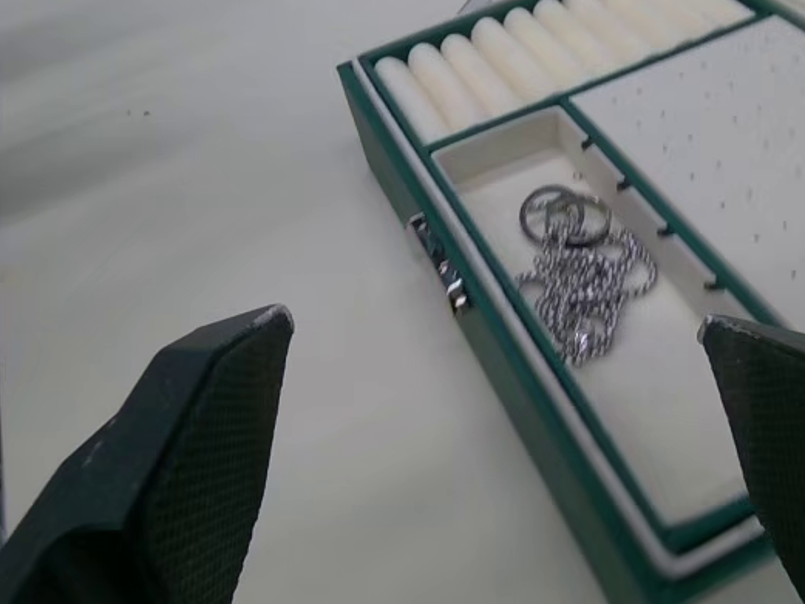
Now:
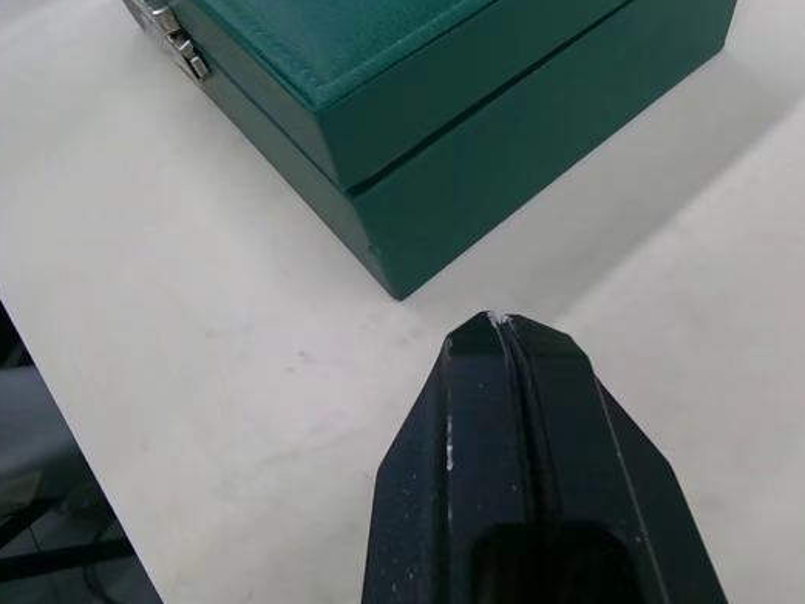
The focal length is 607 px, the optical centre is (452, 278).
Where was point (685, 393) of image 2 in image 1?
out of view
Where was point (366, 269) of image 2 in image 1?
[599, 581]
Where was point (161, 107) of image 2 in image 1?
[381, 288]
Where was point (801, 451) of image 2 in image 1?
out of view
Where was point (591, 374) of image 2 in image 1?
on the gripper
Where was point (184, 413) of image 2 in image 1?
out of view
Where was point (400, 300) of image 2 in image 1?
out of view
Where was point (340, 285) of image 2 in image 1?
[563, 587]
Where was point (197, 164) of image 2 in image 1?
[412, 372]
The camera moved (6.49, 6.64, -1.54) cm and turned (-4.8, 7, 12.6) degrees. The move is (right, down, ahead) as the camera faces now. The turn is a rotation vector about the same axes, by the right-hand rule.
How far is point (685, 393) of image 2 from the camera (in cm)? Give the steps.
In image 1: out of view, so can't triangulate
Estimated depth ≈ 16.9 cm
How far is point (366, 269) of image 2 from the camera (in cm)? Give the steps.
In image 1: (599, 581)
Lens distortion: small
Corrected for the turn = (599, 581) rotated by (4.8, -7, -12.6) degrees = (572, 485)
Shift in y = 485 − 269 = 216 px
Pixels from centre = 485 − 278 = 207 px
Depth = (focal length × move down − pixels from centre × move ahead) ÷ shift = (607 × 6.64 − 207 × (-1.54)) ÷ 216 = (4030.48 − (-318.78)) ÷ 216 = 4349.26 ÷ 216 = 20.1 cm
